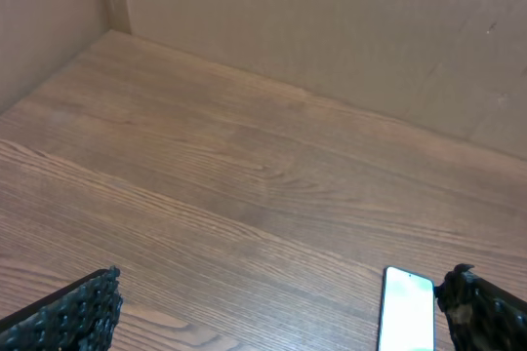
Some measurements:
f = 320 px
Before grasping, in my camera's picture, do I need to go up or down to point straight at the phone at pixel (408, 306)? down
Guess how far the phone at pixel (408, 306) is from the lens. 45.8 cm
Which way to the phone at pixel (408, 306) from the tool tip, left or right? right
